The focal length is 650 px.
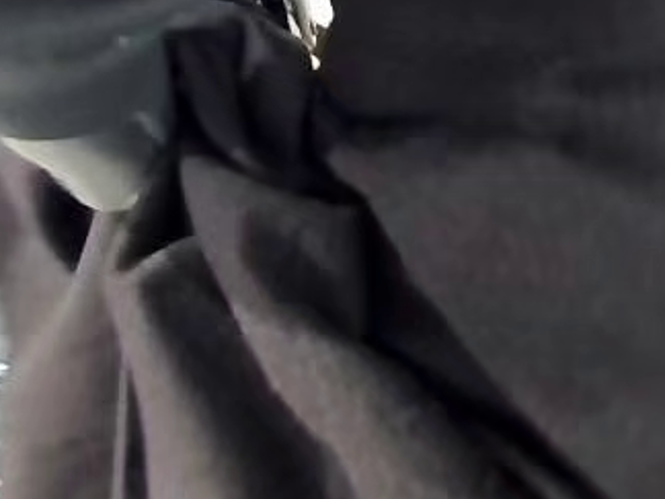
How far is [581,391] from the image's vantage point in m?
0.07

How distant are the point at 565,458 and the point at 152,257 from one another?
0.06m

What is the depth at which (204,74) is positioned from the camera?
89 millimetres

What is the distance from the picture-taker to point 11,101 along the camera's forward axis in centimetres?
7.4

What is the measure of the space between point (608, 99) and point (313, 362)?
0.05m

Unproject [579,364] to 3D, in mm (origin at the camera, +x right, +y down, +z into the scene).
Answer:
(28, 13, 73)

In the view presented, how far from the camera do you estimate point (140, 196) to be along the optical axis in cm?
9.3

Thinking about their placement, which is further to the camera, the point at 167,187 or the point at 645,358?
the point at 167,187

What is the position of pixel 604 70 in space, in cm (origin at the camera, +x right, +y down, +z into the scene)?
(3.3, -2.2, 7.5)

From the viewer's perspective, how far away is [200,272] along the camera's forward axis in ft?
0.29

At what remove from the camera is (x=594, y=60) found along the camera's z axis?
7.5 cm

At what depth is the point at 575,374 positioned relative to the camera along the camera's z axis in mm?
73

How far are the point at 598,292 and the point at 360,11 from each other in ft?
0.16

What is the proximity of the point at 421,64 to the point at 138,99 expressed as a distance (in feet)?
0.12

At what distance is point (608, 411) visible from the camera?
0.232ft

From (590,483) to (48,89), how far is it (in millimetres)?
74

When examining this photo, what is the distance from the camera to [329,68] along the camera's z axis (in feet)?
0.28

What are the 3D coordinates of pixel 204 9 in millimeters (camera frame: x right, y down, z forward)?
(-17, -33, 89)
